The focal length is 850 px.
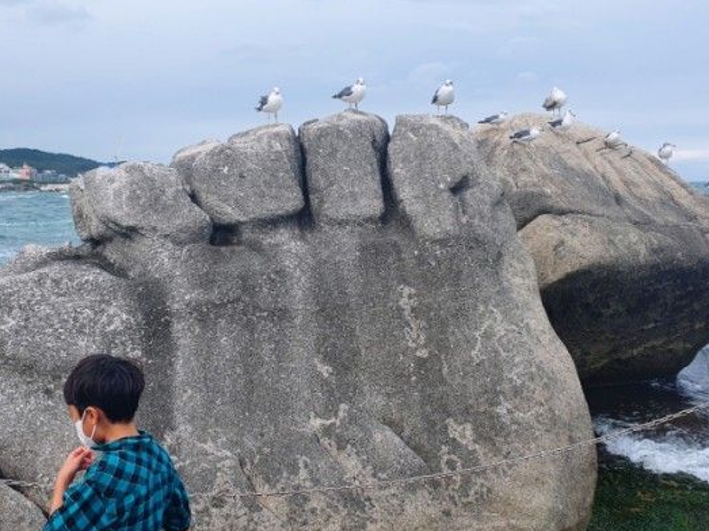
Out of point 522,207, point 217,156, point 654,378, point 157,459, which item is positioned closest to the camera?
point 157,459

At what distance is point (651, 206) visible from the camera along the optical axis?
12.6 meters

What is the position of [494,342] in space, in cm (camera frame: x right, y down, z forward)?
(131, 72, 801)

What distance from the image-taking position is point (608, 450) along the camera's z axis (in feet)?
36.0

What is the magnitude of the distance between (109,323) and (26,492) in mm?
1494

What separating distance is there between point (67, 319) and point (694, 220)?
382 inches

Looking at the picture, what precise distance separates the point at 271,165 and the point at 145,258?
149 centimetres

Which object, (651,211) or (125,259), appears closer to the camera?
(125,259)

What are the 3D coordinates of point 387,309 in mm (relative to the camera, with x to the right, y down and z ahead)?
(305, 412, 7973)

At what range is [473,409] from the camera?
7.76 m

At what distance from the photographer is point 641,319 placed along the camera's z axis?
493 inches

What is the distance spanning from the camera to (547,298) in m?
11.4

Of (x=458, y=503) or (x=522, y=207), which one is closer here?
(x=458, y=503)

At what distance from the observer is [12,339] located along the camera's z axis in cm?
692

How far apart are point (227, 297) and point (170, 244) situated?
0.73 metres

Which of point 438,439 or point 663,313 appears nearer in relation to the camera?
point 438,439

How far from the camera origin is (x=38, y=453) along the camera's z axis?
6.61 m

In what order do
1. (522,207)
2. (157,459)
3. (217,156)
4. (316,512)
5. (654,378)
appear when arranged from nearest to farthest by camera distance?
(157,459)
(316,512)
(217,156)
(522,207)
(654,378)

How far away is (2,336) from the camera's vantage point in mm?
6916

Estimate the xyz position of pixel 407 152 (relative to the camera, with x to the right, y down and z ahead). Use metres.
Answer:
(0.53, -1.15, 8.54)

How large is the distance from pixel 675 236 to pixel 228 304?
7333 millimetres

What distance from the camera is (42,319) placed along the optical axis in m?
7.08

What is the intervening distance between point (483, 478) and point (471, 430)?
0.44 meters
